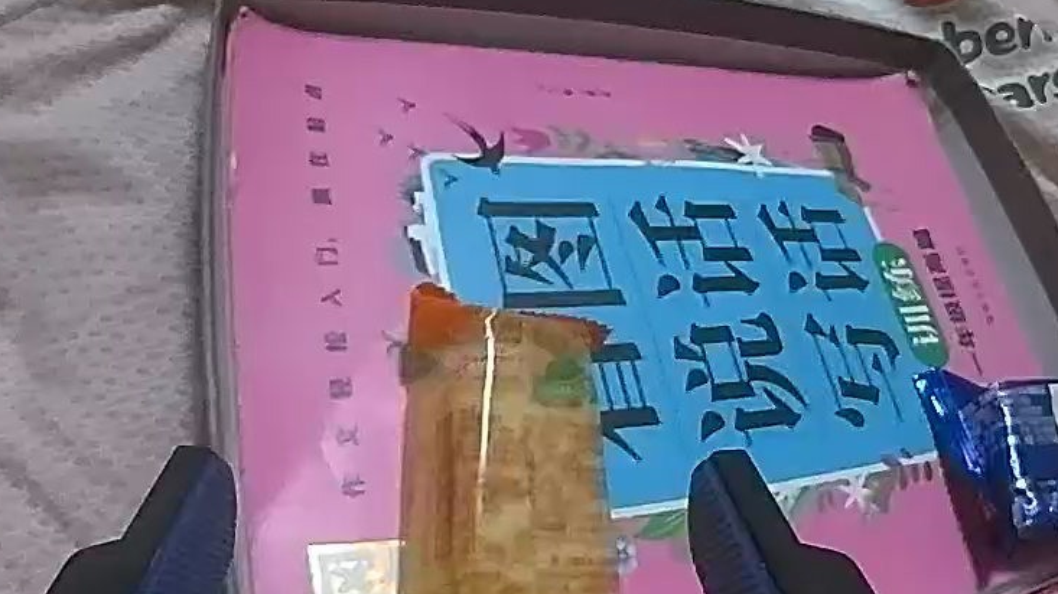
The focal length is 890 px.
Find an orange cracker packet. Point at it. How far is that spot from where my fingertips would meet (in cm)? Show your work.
Where the fingertips would meet: at (468, 465), depth ≈ 13.1 cm
Orange cracker packet: at (507, 516), depth ≈ 18.2 cm
Ahead = object depth − fingertip depth = 18.2 − 13.1 = 5.1 cm
Right of the fingertips ≈ 0.8 cm
Down from the fingertips ≈ 2.5 cm
Straight-line distance = √(ahead² + right² + down²) = √(5.1² + 0.8² + 2.5²) = 5.7 cm
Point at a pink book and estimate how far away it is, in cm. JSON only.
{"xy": [331, 140], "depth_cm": 25.8}
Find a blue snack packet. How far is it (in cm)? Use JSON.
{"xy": [1024, 459], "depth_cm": 23.0}
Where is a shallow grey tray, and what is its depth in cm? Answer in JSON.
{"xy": [1025, 201], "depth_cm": 31.0}
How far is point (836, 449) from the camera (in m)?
0.243
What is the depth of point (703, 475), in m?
0.111
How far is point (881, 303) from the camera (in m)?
0.284
